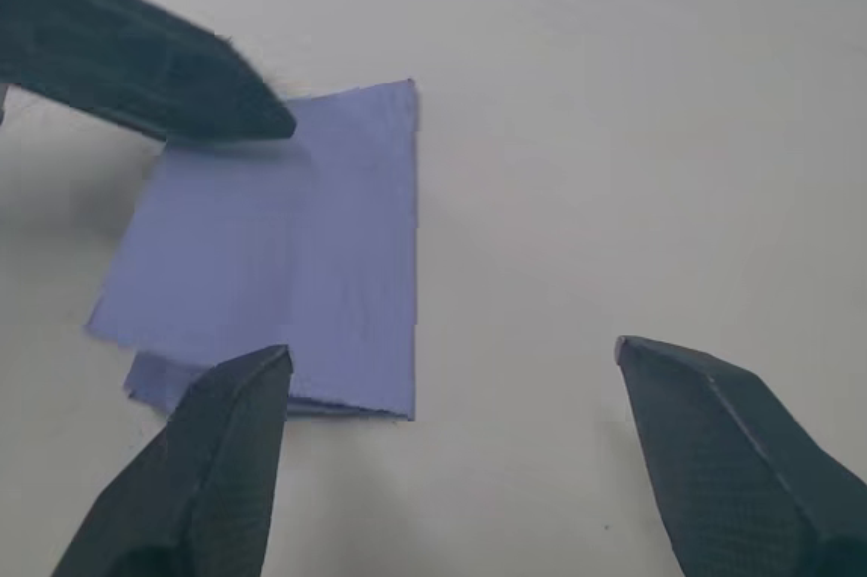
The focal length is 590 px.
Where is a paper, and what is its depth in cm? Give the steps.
Position in the image: (265, 243)
Edges: (122, 244), (414, 249)
Apparent size = √((414 - 122)² + (249 - 244)²) = 292 px
True size ≈ 8.2 cm
Distance = focal length × true size / apparent size = 590 × 8.2 / 292 = 16.6 cm
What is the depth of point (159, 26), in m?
0.151
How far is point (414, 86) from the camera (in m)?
0.219
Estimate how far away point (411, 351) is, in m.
0.155
